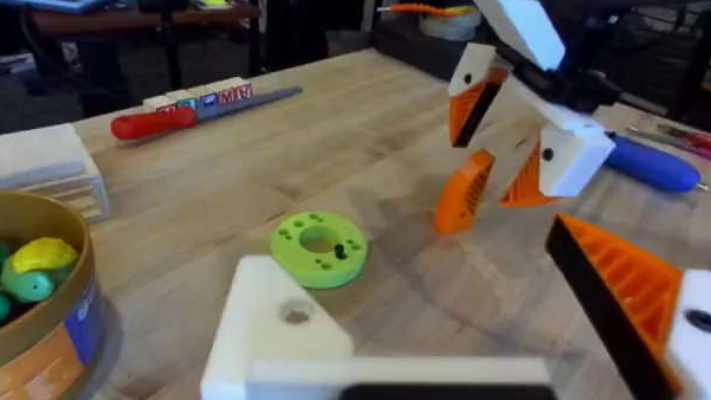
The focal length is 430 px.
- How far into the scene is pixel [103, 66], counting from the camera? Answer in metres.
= 1.350
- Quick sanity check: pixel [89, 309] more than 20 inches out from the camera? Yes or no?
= No.
